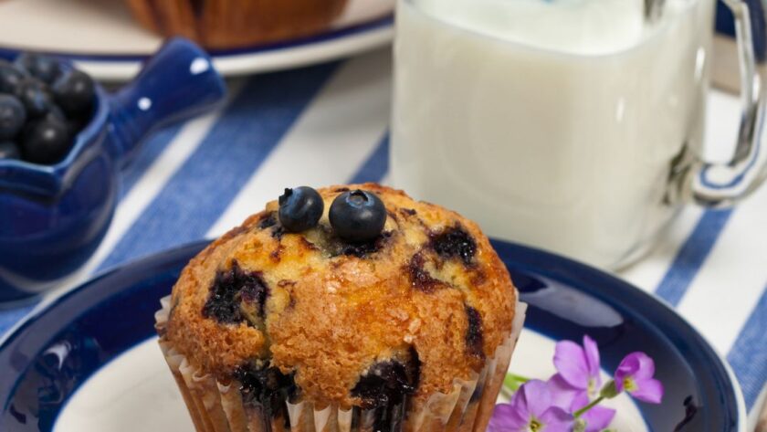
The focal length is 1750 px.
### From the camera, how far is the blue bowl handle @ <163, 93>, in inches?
About 19.4 inches.

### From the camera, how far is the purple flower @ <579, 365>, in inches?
About 15.8 inches.

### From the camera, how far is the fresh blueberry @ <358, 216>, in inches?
About 14.4 inches.

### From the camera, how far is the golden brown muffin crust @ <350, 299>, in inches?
About 14.4 inches.

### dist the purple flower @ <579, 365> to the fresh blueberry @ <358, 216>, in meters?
Roughly 0.071 meters in a straight line.

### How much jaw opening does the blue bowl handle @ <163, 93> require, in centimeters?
Maybe 1.9 centimeters.

